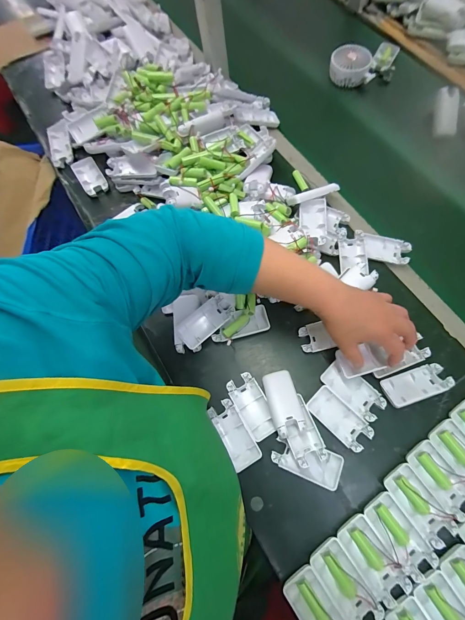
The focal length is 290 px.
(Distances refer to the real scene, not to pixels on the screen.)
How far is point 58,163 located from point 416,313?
2.565ft

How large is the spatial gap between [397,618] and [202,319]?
46.1 centimetres

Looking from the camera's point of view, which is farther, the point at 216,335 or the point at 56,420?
the point at 216,335

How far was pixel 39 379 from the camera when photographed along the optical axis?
0.675ft

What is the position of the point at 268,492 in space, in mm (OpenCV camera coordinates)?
(53, 257, 390)

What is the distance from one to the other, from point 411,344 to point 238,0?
116.8 cm

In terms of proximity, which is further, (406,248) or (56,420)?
(406,248)

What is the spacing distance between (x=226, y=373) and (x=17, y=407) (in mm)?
298

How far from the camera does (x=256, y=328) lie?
470 mm

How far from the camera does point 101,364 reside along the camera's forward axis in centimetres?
24.1

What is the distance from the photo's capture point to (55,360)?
0.22m

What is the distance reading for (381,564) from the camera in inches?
13.12

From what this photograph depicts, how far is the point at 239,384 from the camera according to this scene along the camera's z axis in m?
0.45

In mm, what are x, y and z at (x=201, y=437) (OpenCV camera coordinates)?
(-31, 137, 307)

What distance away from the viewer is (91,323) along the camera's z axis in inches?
9.61

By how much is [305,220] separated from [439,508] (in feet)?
1.53

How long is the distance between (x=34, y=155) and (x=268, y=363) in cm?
140.3

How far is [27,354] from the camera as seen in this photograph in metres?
0.20

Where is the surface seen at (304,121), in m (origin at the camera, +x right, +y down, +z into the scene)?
(0.197, -0.497, 0.768)

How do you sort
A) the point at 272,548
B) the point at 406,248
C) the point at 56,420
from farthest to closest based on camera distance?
1. the point at 406,248
2. the point at 272,548
3. the point at 56,420

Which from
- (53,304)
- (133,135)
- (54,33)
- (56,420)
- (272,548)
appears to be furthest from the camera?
(54,33)

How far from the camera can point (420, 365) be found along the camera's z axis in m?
0.41

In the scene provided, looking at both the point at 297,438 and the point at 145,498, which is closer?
the point at 145,498
